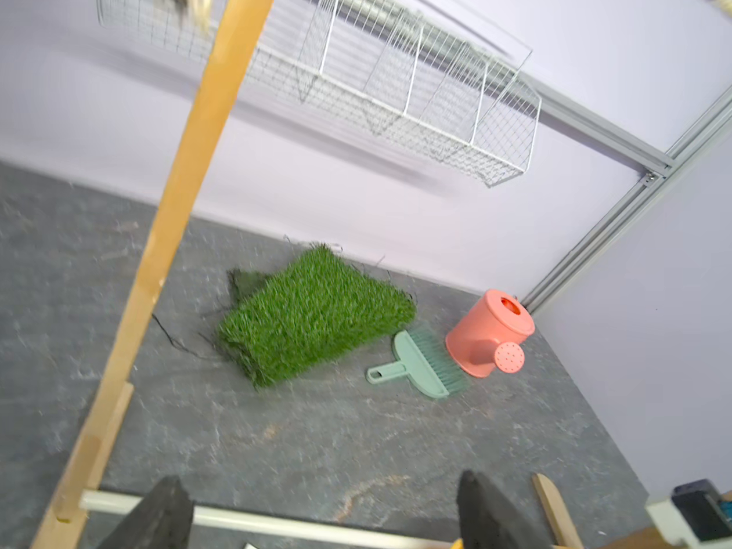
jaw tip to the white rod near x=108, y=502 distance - 31.8 cm.
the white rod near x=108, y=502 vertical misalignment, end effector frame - 21.9 cm down.
